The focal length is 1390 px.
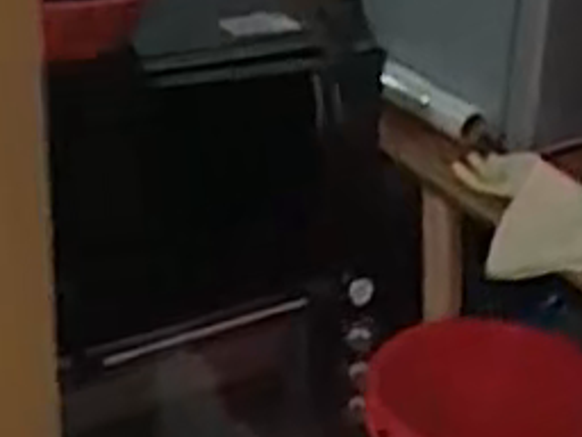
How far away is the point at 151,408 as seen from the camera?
1.692 meters

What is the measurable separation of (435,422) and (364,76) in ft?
1.456

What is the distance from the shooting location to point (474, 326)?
1.724 m

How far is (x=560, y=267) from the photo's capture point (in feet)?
4.904

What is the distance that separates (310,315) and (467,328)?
0.641ft

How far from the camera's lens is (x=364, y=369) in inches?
68.84

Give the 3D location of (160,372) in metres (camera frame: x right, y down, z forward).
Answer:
(-0.152, 0.180, 1.678)

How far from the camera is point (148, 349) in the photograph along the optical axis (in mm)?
1630

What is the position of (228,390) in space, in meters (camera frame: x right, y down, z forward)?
(-0.075, 0.209, 1.733)

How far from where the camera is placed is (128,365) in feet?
5.350

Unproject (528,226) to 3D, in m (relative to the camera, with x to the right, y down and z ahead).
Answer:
(0.266, 0.009, 1.546)

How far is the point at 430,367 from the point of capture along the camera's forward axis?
173.9 cm

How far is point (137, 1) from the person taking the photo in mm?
1469

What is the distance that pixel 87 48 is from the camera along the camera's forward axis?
5.107 feet
